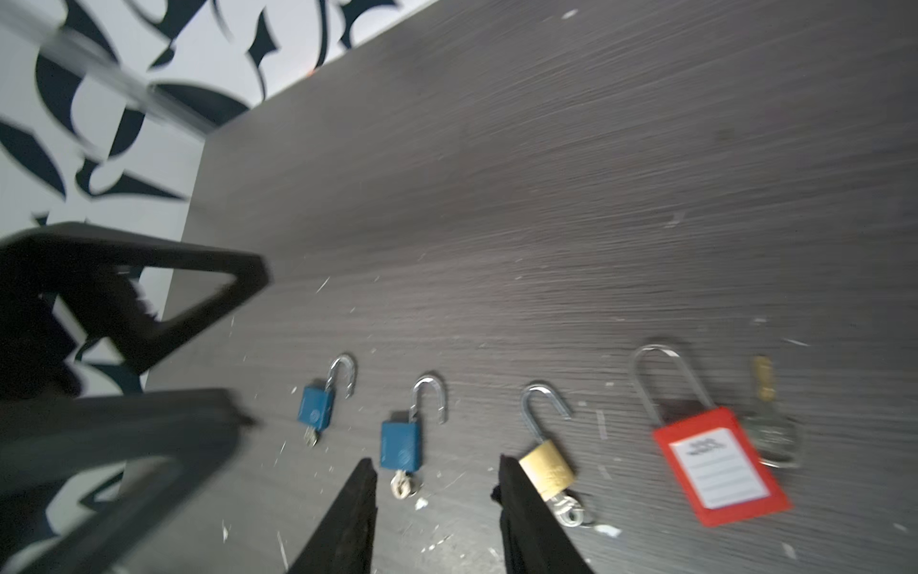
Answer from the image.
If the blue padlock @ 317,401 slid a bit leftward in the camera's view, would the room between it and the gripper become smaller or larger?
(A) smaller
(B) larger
B
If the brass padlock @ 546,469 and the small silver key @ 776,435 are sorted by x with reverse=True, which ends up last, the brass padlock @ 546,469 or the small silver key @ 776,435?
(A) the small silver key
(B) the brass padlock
B
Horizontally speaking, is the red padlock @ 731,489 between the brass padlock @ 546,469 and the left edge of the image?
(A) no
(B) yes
A
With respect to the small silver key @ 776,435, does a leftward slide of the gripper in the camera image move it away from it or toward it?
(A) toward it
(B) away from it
B
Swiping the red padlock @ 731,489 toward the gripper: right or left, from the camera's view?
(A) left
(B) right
A
